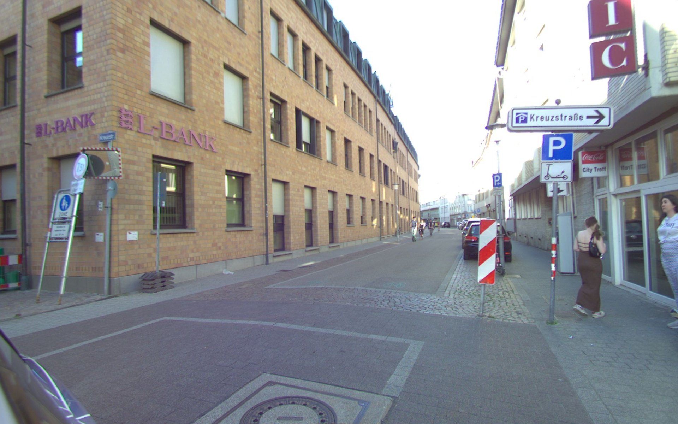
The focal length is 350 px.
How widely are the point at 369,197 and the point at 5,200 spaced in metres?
21.9

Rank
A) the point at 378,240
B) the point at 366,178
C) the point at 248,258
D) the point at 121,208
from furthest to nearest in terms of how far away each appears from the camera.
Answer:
1. the point at 378,240
2. the point at 366,178
3. the point at 248,258
4. the point at 121,208

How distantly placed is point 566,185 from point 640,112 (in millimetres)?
4460

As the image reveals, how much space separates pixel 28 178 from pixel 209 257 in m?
5.35

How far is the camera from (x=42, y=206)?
31.5 ft

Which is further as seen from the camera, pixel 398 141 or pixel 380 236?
pixel 398 141

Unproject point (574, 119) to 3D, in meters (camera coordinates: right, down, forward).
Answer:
(3.58, -1.31, 5.24)

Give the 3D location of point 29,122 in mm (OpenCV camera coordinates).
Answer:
(-8569, -2416, 9909)

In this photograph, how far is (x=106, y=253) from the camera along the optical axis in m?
8.44

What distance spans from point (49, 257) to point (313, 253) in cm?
1118

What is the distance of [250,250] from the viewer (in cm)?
1354

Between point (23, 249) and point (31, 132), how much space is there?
3.20 m

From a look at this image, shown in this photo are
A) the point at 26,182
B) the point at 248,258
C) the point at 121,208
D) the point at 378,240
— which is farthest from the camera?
the point at 378,240

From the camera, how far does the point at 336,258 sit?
1633 centimetres

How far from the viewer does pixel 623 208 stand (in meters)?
7.61

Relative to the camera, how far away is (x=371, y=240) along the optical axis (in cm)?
2867

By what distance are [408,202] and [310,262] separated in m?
39.4

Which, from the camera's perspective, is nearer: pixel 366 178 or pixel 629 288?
pixel 629 288

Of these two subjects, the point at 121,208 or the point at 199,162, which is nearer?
the point at 121,208

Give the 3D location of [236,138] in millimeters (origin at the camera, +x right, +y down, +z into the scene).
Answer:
(-3602, -2591, 12986)

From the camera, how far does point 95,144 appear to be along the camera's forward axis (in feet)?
28.4

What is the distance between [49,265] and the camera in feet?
31.1

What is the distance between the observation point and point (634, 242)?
23.8ft
